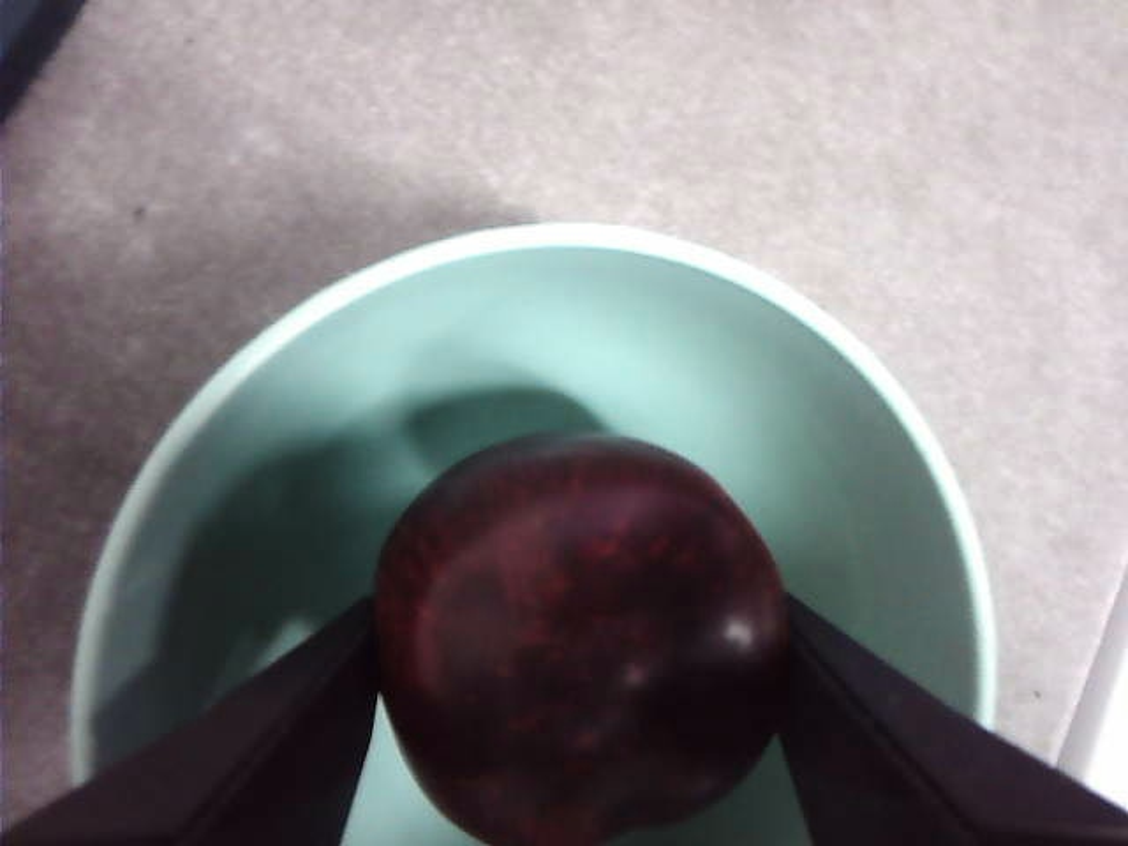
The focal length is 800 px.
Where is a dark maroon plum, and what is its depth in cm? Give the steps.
Position in the image: (582, 617)
Endpoints: (379, 640), (785, 640)
Apparent size = 785 - 379 = 406 px
True size ≈ 5.4 cm
Depth = focal length * true size / apparent size = 800 * 5.4 / 406 = 10.6 cm
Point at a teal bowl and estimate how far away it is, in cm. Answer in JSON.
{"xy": [476, 339], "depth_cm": 13.3}
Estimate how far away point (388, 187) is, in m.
0.160
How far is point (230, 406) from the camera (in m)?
0.098
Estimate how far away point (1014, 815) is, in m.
0.068
